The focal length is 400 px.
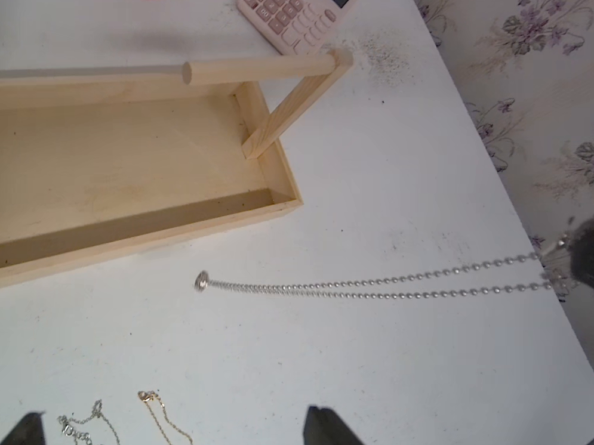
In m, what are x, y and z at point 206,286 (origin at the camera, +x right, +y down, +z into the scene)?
(-0.085, 0.055, 0.367)

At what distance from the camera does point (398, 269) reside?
529 mm

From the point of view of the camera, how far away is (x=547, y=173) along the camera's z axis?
2.470 feet

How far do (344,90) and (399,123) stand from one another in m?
0.10

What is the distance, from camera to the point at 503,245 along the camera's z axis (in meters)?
0.67

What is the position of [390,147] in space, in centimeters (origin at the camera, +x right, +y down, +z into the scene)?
(11.6, -9.7, 59.8)

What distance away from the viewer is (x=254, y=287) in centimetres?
39.8

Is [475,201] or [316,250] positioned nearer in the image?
[316,250]

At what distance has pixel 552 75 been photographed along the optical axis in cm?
72.2

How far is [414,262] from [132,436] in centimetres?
38.1

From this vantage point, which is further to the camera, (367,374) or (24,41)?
(367,374)

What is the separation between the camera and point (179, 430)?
31.5 cm

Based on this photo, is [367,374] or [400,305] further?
[400,305]

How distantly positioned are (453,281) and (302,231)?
226mm

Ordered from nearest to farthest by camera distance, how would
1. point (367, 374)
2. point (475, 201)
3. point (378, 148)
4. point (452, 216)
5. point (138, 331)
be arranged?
1. point (138, 331)
2. point (367, 374)
3. point (378, 148)
4. point (452, 216)
5. point (475, 201)

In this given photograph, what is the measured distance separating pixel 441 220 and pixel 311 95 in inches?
12.54

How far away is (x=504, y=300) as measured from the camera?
63.1 cm

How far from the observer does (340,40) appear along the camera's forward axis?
0.61m

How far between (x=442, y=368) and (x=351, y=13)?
0.48m

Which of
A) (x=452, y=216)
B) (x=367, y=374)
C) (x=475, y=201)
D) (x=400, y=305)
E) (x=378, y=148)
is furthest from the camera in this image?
(x=475, y=201)

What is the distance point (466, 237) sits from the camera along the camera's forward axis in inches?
24.78

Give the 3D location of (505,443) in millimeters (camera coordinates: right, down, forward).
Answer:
(216, 228, 542)

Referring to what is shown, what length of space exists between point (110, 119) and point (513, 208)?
61.3 cm
